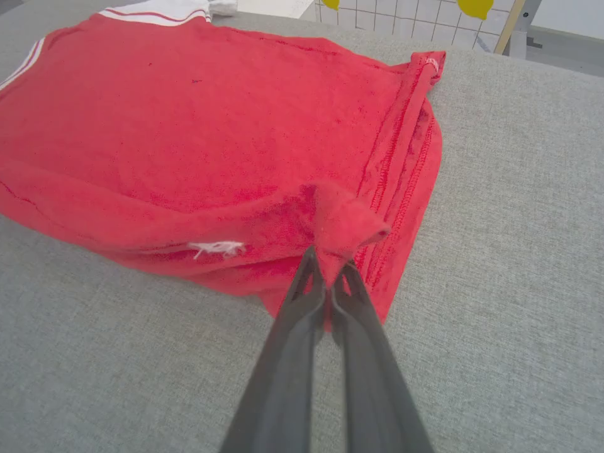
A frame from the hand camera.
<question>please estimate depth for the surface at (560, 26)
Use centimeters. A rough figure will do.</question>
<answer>The depth of the surface at (560, 26) is 74 centimeters.</answer>
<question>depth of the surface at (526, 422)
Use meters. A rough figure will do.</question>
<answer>The distance from the camera to the surface at (526, 422) is 0.14 meters.</answer>
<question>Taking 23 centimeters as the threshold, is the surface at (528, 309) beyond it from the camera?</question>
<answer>no</answer>
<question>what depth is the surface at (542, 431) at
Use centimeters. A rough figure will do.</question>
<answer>The estimated depth of the surface at (542, 431) from the camera is 14 centimeters.</answer>
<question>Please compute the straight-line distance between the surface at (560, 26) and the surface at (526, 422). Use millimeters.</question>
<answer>The estimated distance from the surface at (526, 422) to the surface at (560, 26) is 1018 millimeters.</answer>
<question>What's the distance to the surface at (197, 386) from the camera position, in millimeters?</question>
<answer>Relative to the camera, the surface at (197, 386) sits at a depth of 170 millimeters.</answer>
